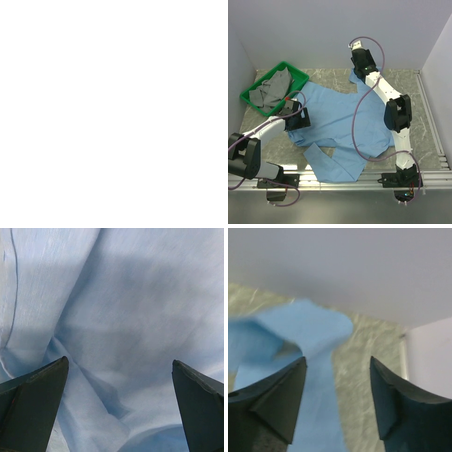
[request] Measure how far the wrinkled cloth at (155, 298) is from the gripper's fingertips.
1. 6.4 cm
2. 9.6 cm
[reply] 1
